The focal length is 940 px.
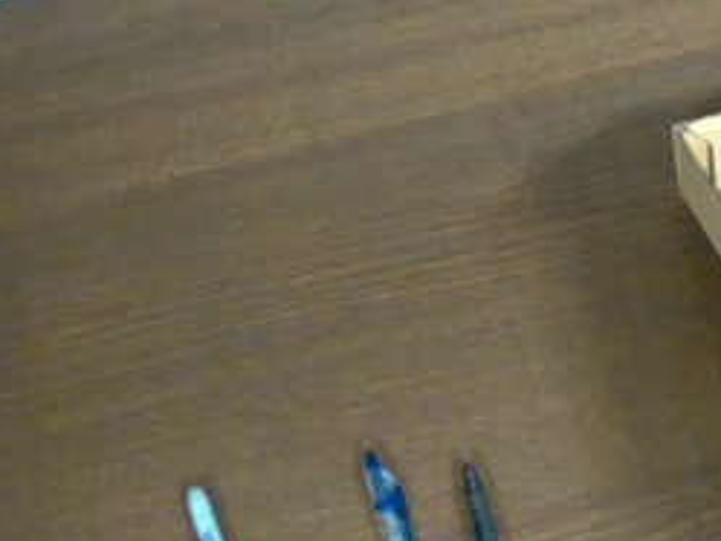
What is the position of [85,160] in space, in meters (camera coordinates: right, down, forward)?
(-0.159, -0.063, 0.592)

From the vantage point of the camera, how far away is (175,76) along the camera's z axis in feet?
1.959

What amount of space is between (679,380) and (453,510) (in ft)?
0.453

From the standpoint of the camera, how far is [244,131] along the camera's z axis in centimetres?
57.6

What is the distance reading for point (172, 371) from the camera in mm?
540

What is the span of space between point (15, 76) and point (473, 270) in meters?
0.309

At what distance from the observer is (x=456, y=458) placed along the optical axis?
0.492 meters

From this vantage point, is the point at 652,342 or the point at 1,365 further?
the point at 1,365

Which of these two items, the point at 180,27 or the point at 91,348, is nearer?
the point at 91,348

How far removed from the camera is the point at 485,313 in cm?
51.2

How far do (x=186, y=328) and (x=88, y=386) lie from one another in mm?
63

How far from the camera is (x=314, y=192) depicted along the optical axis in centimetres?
55.5

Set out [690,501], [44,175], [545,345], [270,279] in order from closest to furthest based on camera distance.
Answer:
[690,501] < [545,345] < [270,279] < [44,175]

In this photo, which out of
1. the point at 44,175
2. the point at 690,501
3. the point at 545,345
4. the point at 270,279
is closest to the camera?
the point at 690,501

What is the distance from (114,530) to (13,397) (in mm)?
98

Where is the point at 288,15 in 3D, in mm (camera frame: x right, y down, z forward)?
(-41, -151, 594)

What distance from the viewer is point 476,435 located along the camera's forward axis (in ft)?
1.617

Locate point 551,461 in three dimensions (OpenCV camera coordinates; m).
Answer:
(0.100, 0.100, 0.480)

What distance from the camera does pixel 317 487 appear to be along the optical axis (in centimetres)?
50.3

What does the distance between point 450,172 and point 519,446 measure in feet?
0.531

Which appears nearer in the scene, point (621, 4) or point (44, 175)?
point (621, 4)

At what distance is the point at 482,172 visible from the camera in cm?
53.8

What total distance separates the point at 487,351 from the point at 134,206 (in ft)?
0.736
